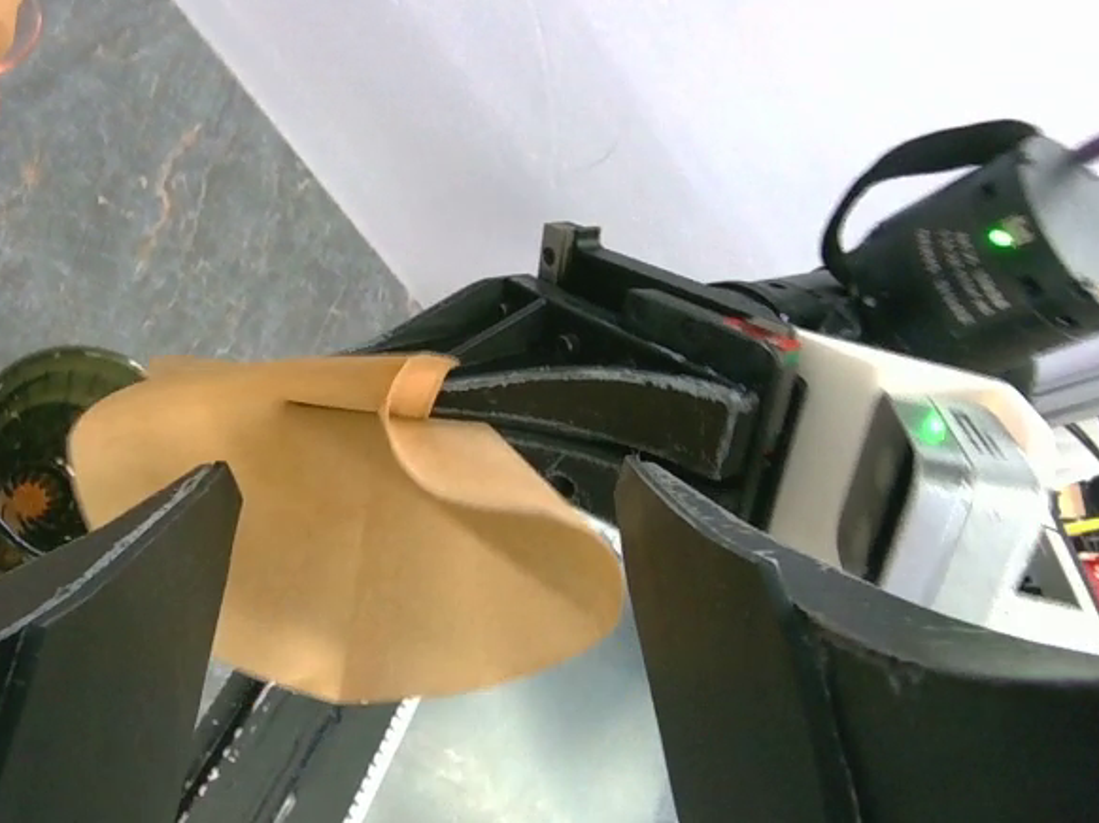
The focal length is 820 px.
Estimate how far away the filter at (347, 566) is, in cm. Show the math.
True size ≈ 8.1 cm
Edge pixels: (344, 354), (350, 702)
Size in pixels = sqrt((350 - 344)^2 + (702 - 354)^2) = 348 px
Depth = focal length * true size / size in pixels = 820 * 8.1 / 348 = 19.1 cm
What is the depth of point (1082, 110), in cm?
61.9
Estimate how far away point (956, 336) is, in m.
0.229
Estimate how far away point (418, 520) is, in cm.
18.7
